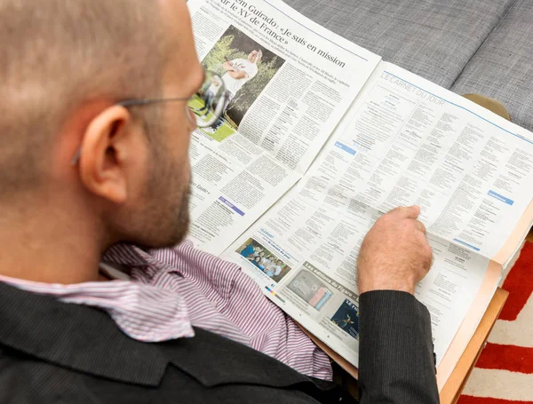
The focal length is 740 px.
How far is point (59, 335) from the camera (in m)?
0.445
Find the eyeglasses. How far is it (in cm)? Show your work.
Location: (195, 104)
Edge pixels: (73, 157), (227, 93)
Size in pixels = sqrt((227 - 73)^2 + (157 - 93)^2) = 167 px
True size: about 12.5 cm
Depth = focal length * true size / size in pixels = 740 * 12.5 / 167 = 55.4 cm
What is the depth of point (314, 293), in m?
0.620
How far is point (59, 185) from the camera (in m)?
0.447
